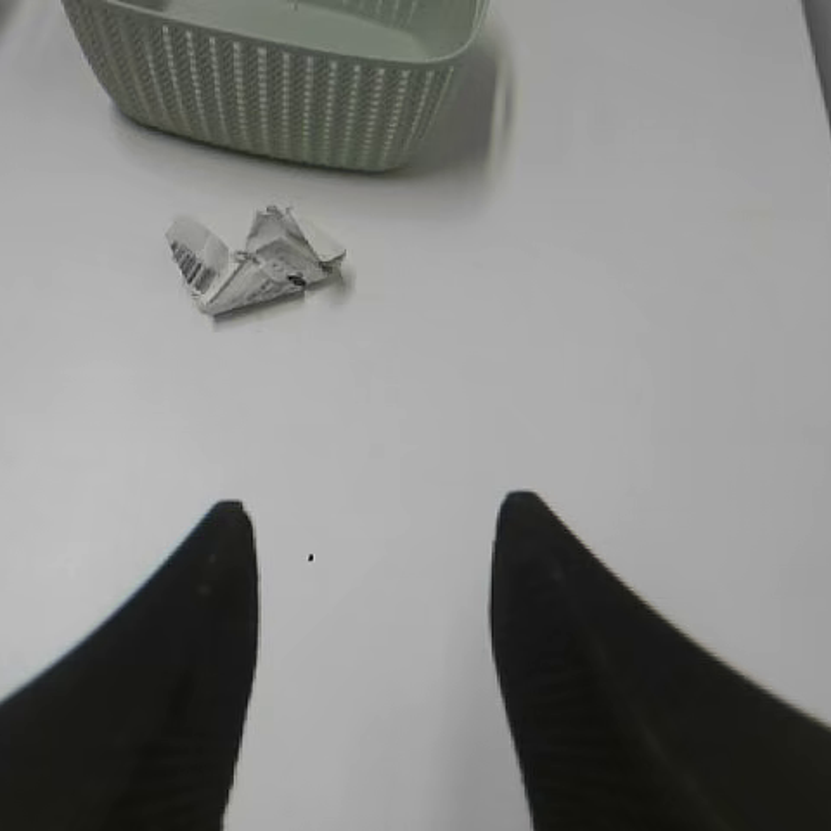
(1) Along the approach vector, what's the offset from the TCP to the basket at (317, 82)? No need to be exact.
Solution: Approx. 32 centimetres.
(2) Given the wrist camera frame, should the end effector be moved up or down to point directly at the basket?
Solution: Needs to go up.
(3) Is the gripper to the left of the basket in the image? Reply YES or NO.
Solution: NO
